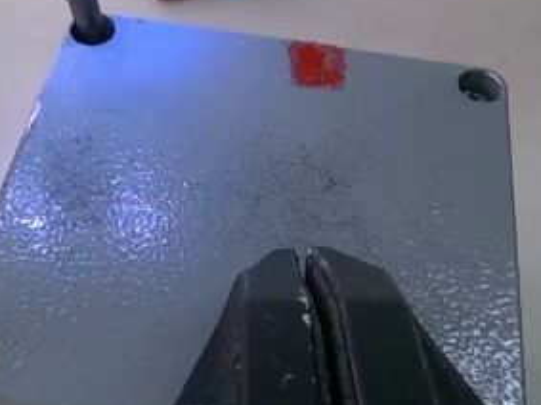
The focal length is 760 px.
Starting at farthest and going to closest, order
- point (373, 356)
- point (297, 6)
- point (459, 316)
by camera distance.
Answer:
point (297, 6) → point (459, 316) → point (373, 356)

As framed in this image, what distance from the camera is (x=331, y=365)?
0.078 meters

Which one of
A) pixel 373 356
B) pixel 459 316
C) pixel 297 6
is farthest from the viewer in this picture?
pixel 297 6

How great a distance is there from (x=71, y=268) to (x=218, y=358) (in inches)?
1.13

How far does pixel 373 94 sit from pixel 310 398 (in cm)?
6.4

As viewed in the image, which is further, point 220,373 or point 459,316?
point 459,316

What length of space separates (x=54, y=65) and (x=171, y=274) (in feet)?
0.140

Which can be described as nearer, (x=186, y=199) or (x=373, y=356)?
(x=373, y=356)

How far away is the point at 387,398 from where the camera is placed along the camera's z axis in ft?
0.218

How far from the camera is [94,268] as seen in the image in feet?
0.319

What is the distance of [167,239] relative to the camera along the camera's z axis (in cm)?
10.1

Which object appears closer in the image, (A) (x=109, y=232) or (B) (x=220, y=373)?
(B) (x=220, y=373)

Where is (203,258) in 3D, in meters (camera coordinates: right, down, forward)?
(-0.009, 0.007, 0.099)

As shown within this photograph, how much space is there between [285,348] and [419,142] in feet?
0.166

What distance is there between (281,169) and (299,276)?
0.022 m

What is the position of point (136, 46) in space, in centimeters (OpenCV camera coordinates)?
(-2.2, -2.5, 12.1)

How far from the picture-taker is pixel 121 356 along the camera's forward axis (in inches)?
3.52

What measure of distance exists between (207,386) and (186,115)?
0.051 meters

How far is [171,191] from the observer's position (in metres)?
0.106

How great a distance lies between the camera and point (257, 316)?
0.269ft

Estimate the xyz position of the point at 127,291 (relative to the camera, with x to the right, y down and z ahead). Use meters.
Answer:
(-0.018, 0.011, 0.095)

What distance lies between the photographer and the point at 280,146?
112 millimetres

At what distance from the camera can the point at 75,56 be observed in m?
0.119
